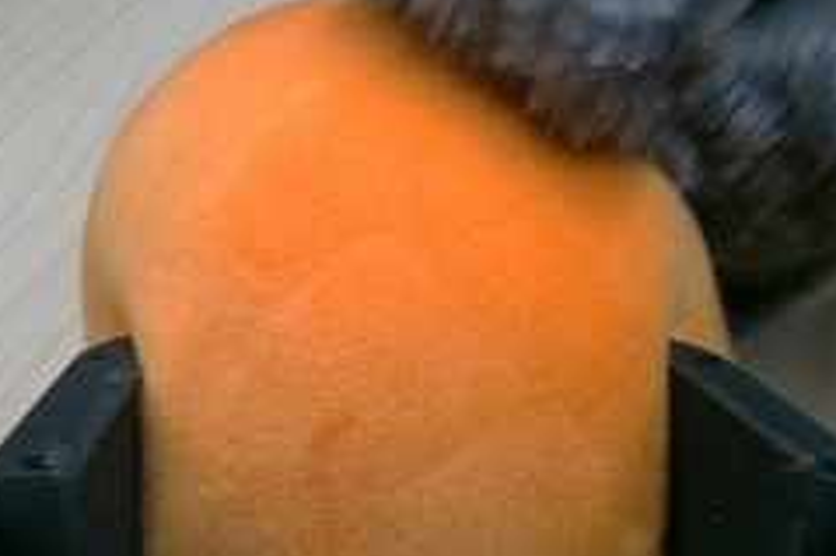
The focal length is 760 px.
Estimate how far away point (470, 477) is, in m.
0.079
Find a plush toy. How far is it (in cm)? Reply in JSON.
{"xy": [813, 54], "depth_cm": 10.6}
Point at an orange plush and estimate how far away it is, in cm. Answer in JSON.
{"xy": [400, 284], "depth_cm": 8.1}
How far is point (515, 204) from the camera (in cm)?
8.4
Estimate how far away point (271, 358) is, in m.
0.081
